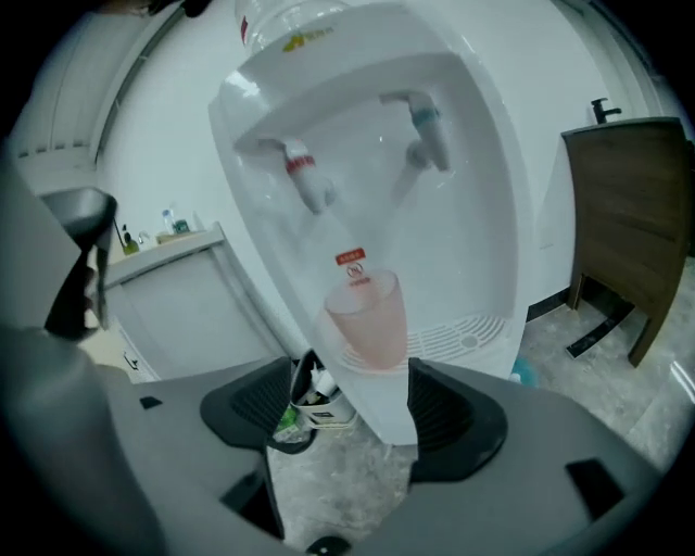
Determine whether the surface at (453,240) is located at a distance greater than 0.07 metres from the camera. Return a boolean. true
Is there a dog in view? No, there is no dog in view.
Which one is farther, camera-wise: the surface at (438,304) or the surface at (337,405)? surface at (337,405)
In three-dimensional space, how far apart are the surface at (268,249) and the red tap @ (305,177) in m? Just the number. 0.091
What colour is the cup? The cup is a translucent pink.
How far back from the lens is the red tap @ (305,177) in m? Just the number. 0.115
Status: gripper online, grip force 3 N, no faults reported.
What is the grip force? 3 N
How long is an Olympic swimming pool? 50 metres
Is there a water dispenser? Yes, there is.
